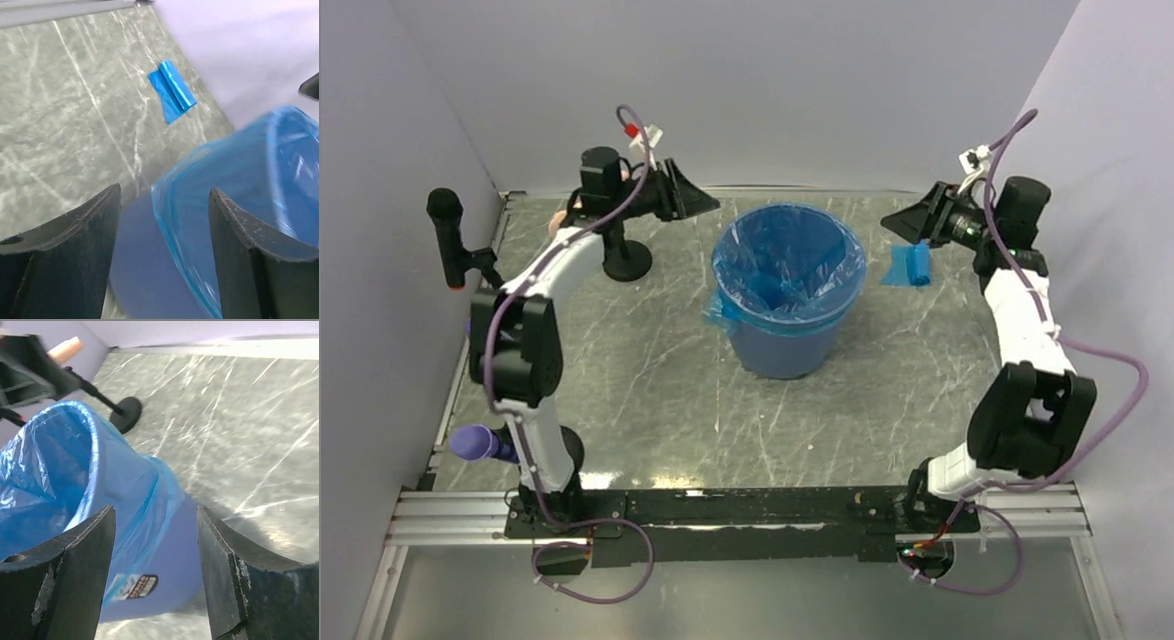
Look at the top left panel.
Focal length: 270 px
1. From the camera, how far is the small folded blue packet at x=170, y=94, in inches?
24.3 inches.
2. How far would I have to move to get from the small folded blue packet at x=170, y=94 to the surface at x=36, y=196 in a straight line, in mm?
376 millimetres.
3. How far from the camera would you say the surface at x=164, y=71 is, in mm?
614 millimetres.
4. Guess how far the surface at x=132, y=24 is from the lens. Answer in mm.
622 millimetres.
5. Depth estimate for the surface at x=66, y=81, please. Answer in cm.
44.5 centimetres.
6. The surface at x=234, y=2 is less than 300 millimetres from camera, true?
Nope.
